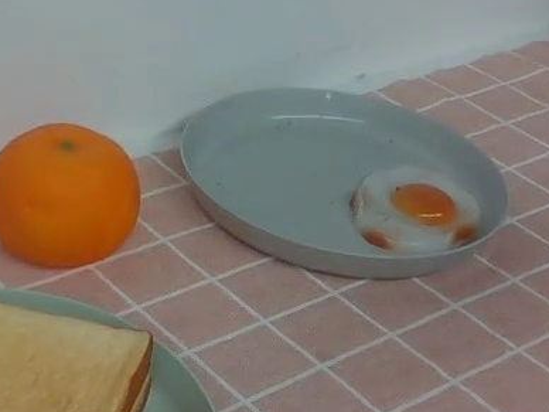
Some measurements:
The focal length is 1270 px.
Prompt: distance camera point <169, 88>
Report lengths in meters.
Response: Approximately 0.728 m.

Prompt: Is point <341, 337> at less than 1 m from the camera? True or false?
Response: True.

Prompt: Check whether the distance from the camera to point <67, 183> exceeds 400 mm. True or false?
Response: True.

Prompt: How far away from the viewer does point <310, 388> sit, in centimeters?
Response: Roughly 58.6 cm from the viewpoint.

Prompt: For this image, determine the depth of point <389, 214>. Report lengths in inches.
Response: Around 27.0 in.

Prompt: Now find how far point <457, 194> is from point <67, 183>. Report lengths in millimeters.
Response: Looks like 232 mm.

